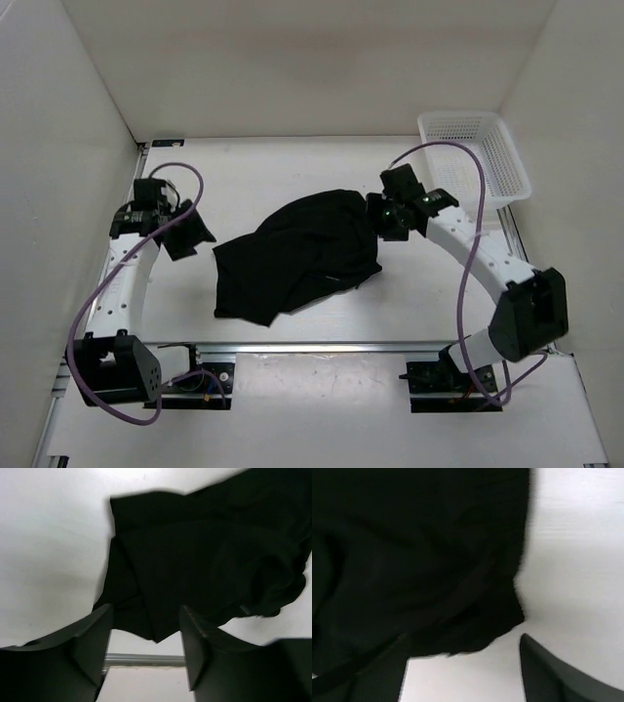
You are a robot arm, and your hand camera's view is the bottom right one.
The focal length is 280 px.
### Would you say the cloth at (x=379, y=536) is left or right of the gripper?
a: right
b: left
b: left

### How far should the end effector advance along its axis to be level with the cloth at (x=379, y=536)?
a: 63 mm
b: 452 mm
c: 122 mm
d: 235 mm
c: 122 mm

